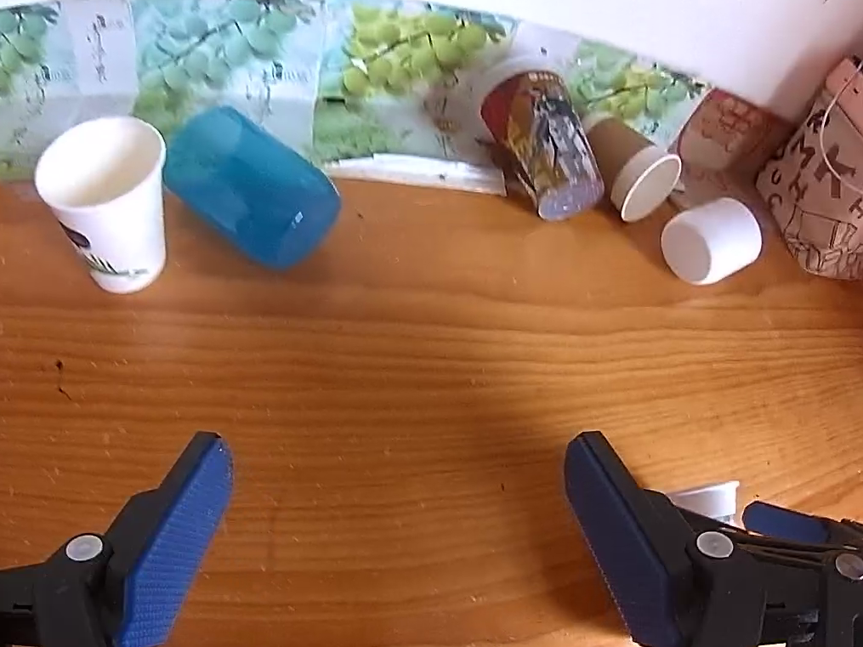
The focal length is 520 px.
**If the checked cup at pixel (x=712, y=496) slid sideways at a constant speed, which way, right or left, would get it out of the photo later?**
Left

**If things can only be pushed leftward in the camera's view, which of the blue cup at pixel (x=252, y=211) or the checked cup at pixel (x=712, y=496) should be pushed to widen the gap between them?**
The blue cup

**After the wrist spins the camera half a turn around its viewing axis, where would the printed cup at pixel (x=542, y=147) be relative to the blue cup at pixel (x=252, y=211): right or left?**
Left

**A list sorted from nearest to farthest from the camera puts the brown paper cup at pixel (x=635, y=168) before the checked cup at pixel (x=712, y=496). Is that order wrong or correct?**
Wrong

